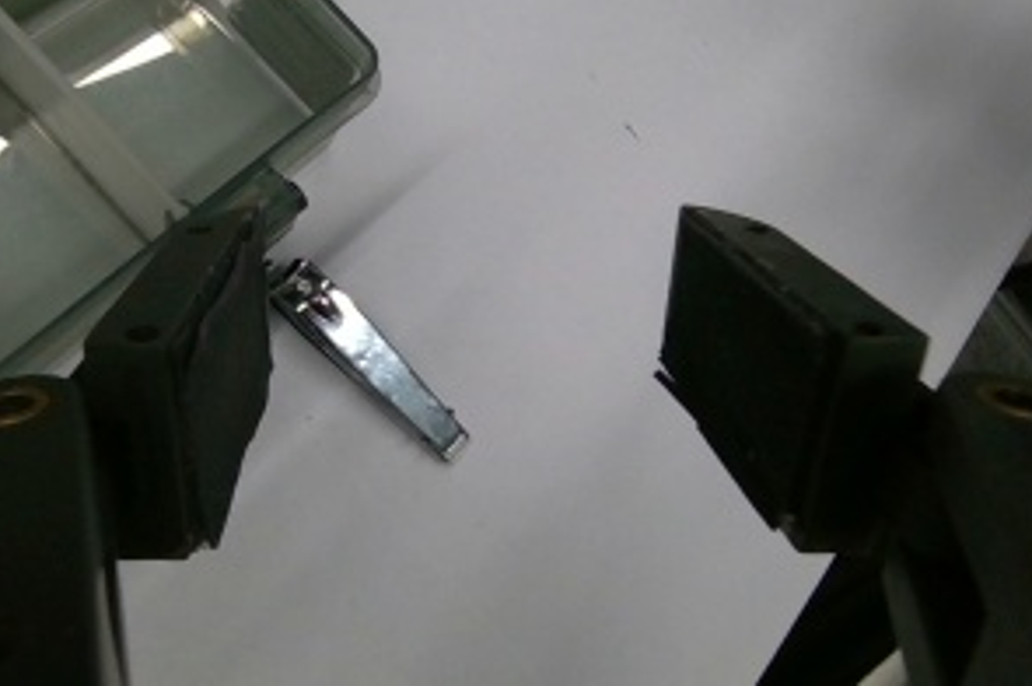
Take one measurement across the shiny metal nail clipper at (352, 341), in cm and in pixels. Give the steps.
True size ~ 5.9 cm
Opposite edges: (277, 266), (460, 449)
Size in the image = sqrt((460 - 277)**2 + (449 - 266)**2) = 259 px
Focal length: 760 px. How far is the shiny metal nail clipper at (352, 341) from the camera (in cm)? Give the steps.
Distance = focal length * true size / size in the image = 760 * 5.9 / 259 = 17.3 cm
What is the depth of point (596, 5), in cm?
21.9
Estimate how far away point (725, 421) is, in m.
0.094
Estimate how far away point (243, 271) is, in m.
0.096
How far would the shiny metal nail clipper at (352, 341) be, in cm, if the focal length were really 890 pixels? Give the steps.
Distance = focal length * true size / size in the image = 890 * 5.9 / 259 = 20.3 cm
